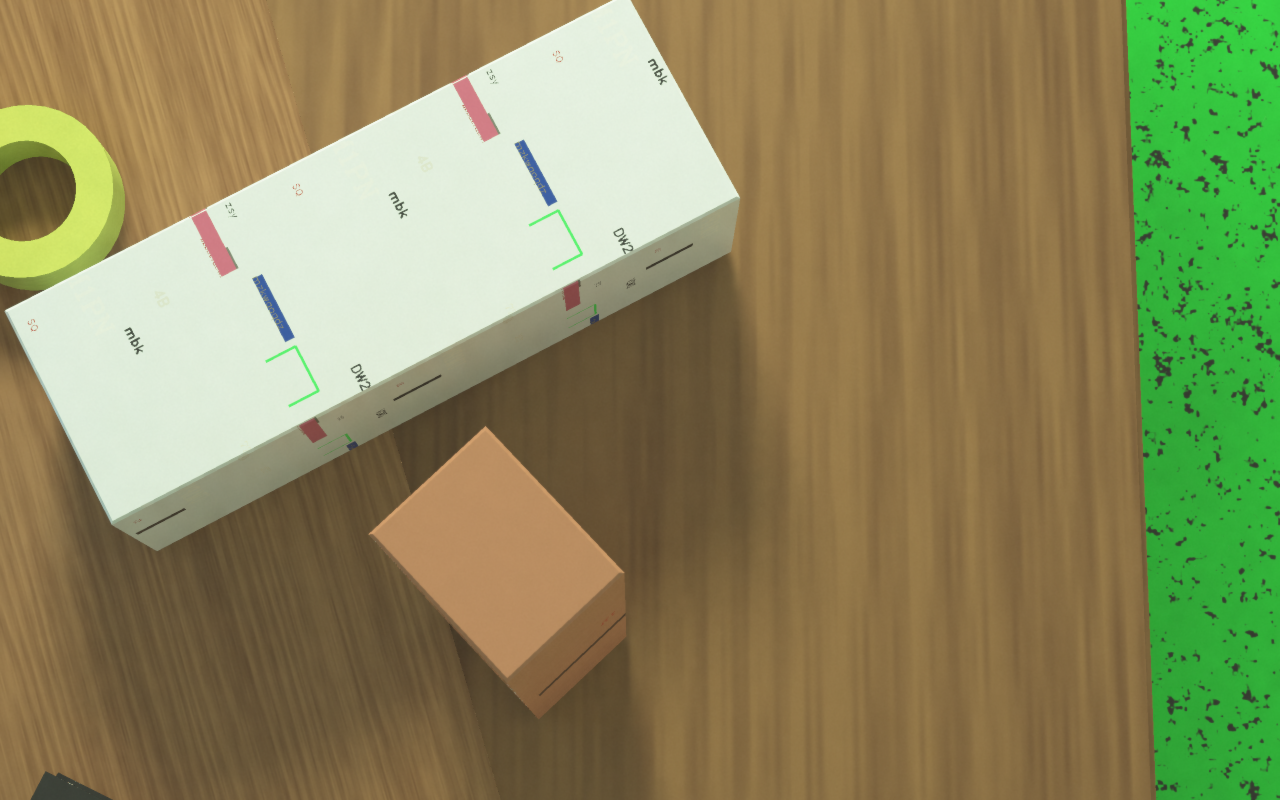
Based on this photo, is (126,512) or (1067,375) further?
(1067,375)

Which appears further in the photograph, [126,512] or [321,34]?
[321,34]

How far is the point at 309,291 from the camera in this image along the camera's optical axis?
72.5 cm

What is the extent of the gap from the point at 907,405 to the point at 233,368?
0.211m

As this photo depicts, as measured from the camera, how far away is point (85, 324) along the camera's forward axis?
2.372ft

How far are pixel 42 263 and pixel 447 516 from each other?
249 mm

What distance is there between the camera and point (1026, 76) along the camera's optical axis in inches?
31.87

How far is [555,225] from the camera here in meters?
0.728

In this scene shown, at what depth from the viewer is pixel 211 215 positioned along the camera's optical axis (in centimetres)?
72.8

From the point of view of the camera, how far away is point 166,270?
2.380 feet

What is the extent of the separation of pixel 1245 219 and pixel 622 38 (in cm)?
92.5

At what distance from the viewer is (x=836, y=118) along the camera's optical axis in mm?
807

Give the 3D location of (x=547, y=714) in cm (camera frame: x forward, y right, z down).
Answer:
(77.6, -2.8, 9.6)

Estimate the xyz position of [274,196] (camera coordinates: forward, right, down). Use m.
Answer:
(0.729, -0.105, -0.058)

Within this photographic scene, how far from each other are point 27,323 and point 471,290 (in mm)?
127

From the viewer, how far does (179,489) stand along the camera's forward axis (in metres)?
0.716

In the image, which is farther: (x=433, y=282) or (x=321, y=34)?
(x=321, y=34)
